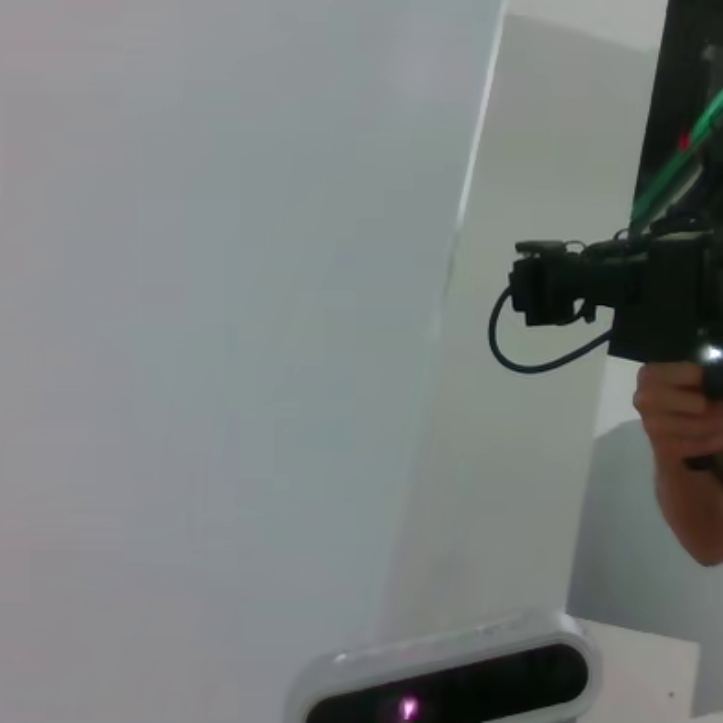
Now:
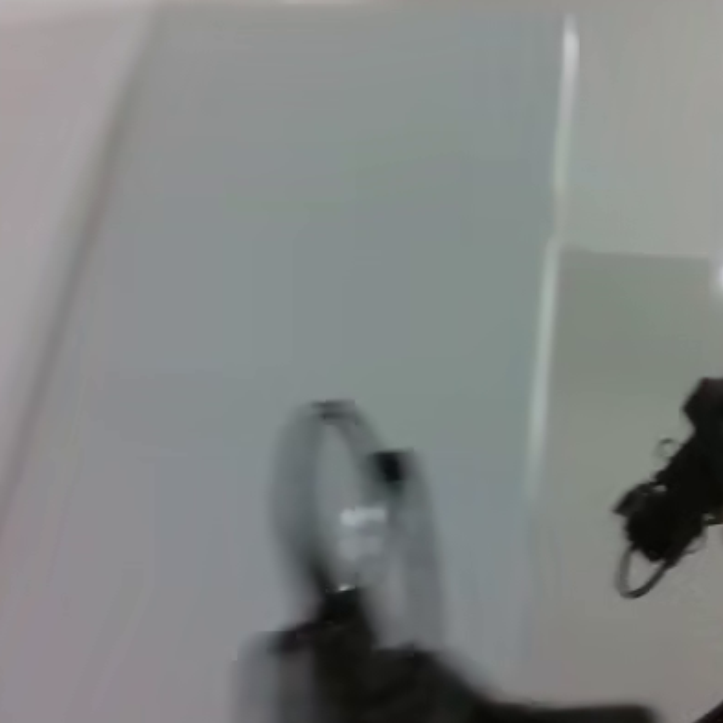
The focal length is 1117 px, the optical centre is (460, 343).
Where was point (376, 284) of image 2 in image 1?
[302, 6]
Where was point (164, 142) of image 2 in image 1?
out of view
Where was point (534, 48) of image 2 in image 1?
out of view
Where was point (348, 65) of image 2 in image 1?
out of view
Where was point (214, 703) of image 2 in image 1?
[75, 451]
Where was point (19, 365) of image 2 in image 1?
out of view
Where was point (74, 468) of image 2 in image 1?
out of view
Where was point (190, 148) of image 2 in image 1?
out of view
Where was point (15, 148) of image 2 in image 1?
out of view
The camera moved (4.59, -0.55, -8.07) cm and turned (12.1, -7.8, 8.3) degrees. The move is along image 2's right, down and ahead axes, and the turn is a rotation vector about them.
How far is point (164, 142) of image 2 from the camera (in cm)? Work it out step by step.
In image 1: out of view, so can't triangulate
Depth ≈ 94.8 cm
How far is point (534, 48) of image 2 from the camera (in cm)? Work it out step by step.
In image 1: out of view, so can't triangulate
Depth ≈ 98.7 cm
